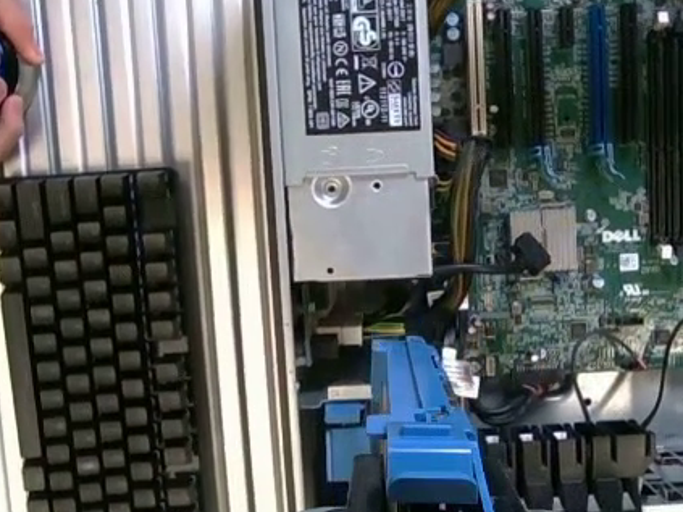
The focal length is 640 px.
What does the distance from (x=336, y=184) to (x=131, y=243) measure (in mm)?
198

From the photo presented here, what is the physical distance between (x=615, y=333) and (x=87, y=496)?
15.02 inches

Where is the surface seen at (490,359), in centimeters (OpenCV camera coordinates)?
(10.2, 7.1, 43.0)

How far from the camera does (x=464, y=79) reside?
16.71 inches

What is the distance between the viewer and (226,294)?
45.7 cm

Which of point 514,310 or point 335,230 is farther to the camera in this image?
point 514,310

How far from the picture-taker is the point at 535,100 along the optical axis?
417 mm

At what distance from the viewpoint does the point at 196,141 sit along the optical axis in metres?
0.46

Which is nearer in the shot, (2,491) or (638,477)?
(638,477)

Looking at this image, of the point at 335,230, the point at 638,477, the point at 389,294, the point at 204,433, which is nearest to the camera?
the point at 335,230

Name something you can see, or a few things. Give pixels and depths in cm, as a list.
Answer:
- keyboard (99, 373): 43.0 cm

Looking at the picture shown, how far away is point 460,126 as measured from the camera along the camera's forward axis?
422mm

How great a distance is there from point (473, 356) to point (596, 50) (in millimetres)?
217

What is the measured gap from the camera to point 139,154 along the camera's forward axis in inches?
18.07

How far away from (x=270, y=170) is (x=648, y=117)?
27.9 centimetres

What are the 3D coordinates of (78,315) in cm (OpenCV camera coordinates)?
(-17.7, 4.1, 43.5)

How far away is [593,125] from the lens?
415mm

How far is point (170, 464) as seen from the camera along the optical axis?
0.43m
